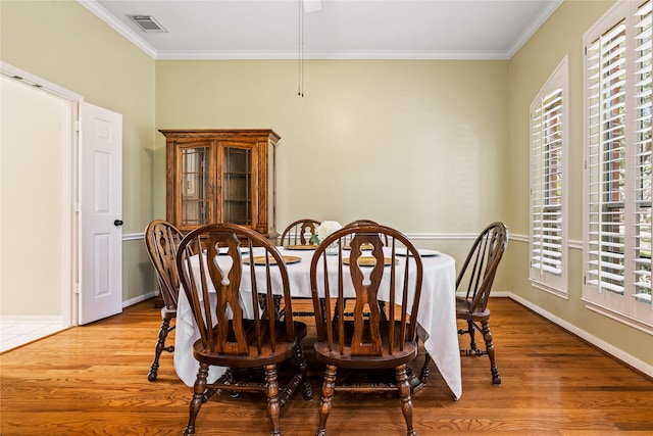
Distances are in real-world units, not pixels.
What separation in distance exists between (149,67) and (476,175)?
4.04 meters

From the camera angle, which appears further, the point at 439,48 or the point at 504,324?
the point at 439,48

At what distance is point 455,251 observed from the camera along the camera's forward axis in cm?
455

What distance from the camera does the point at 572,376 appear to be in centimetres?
230

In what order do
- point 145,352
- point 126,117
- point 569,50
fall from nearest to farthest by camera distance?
point 145,352
point 569,50
point 126,117

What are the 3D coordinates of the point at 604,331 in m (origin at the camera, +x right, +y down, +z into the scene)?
(1.97, 0.80, 2.73)

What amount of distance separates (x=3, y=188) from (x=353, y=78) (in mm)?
3764

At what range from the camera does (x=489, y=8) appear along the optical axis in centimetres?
355

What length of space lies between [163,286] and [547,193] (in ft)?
11.1

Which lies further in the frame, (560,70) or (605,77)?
(560,70)

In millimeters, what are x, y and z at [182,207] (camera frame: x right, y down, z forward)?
(-1535, -108, 4102)

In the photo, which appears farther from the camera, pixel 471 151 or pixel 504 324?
pixel 471 151

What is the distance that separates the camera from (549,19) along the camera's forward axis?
3557 millimetres

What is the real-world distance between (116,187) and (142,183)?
659 mm

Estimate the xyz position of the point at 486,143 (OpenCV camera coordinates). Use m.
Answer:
(1.87, -0.87, 4.53)

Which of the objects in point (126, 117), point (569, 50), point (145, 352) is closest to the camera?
point (145, 352)

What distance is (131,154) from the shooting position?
4.23 meters

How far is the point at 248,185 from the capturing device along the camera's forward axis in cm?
410

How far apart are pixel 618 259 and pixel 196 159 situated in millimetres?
3800

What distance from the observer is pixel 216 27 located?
3955 millimetres

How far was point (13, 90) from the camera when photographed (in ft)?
11.8

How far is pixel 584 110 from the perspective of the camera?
297 cm

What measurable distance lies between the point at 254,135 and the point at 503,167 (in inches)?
114
